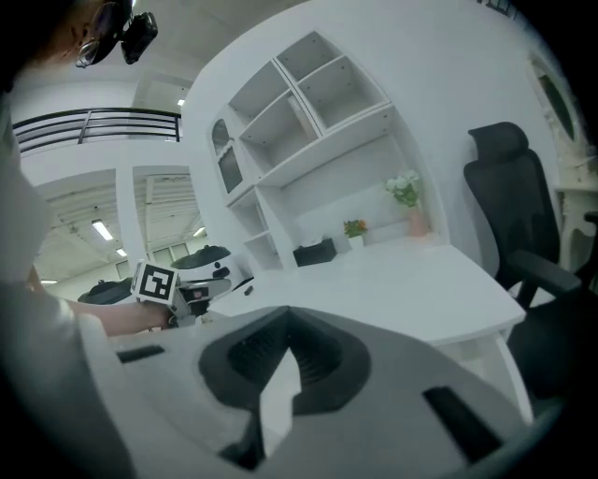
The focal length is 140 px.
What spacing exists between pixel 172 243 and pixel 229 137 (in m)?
4.947

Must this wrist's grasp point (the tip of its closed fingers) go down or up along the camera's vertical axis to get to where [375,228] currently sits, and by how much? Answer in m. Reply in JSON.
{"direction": "up", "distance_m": 0.105}

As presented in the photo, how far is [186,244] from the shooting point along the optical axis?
425.4 centimetres

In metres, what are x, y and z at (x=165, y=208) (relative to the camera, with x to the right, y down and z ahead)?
(-2.950, -0.727, 2.640)

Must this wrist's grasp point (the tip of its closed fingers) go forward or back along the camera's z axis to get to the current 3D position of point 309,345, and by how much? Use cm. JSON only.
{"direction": "back", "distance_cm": 2.8}

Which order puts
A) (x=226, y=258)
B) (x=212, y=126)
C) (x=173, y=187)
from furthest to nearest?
(x=173, y=187) → (x=226, y=258) → (x=212, y=126)

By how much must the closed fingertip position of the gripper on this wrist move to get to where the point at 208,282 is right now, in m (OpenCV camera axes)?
(-0.158, 0.034, 0.148)

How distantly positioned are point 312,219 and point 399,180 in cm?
50.7

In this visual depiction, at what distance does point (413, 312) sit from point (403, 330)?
0.051m

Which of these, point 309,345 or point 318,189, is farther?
point 318,189

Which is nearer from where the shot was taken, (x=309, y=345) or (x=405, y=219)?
(x=309, y=345)

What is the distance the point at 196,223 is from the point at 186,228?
16.34 inches

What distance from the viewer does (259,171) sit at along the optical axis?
0.753 metres

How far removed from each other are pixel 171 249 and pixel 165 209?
76.03 inches

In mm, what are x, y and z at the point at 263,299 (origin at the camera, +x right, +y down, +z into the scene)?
(-106, 237, 519)

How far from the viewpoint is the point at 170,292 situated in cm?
18.6

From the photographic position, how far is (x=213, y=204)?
1.392 metres

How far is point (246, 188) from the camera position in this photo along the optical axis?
0.719 metres

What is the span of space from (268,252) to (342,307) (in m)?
0.770

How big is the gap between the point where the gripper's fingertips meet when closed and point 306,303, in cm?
32.6

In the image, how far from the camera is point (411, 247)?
44.3cm

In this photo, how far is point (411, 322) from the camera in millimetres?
180

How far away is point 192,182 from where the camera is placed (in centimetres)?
157.3

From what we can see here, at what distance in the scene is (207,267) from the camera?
38.11 inches

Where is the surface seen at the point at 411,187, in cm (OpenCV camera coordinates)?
(46.2, -19.8, 42.8)

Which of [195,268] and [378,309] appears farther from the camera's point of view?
[195,268]

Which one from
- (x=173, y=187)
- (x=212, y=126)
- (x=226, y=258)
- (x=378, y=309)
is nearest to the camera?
(x=378, y=309)
